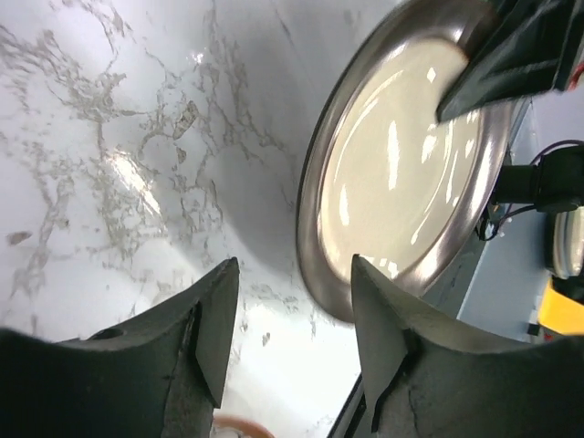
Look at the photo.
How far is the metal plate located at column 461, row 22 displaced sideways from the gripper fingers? Something like 4.1 in to the right.
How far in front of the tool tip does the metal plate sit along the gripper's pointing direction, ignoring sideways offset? That'd be 6.1 in.
